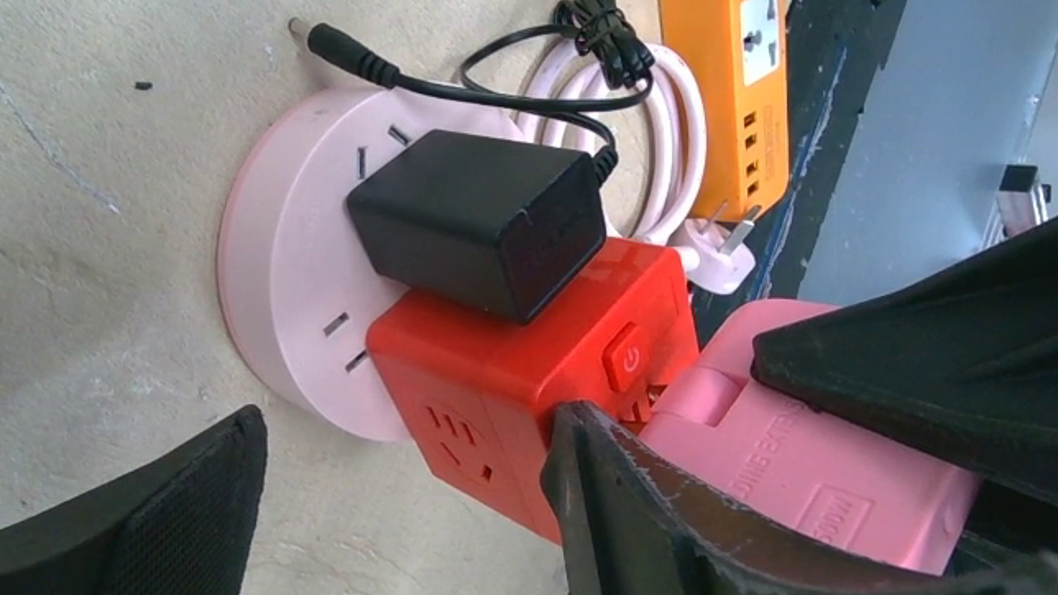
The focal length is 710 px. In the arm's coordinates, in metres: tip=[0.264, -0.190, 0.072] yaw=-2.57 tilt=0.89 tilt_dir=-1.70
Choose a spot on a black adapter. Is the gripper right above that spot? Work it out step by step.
Black adapter: pixel (477, 216)
Spot straight below the gripper: (324, 367)
Gap right in the picture ≈ 0.015 m
Gap up in the picture ≈ 0.040 m
Picture right, in the arm's axes = (cos(yaw), sin(yaw)) = (cos(-2.57), sin(-2.57)) = (-0.841, -0.541)
Picture up, in the arm's axes = (-sin(yaw), cos(yaw)) = (0.541, -0.841)
Move = gap right * picture right + gap up * picture up = 0.015 * (-0.841, -0.541) + 0.040 * (0.541, -0.841) = (0.009, -0.042) m
Target = tip + move = (0.264, -0.190) + (0.009, -0.042) = (0.273, -0.232) m
Distance to move = sqrt(0.009^2 + (-0.042)^2) = 0.043 m
Lined up (within 0.02 m)? 0.043 >= 0.02, so no
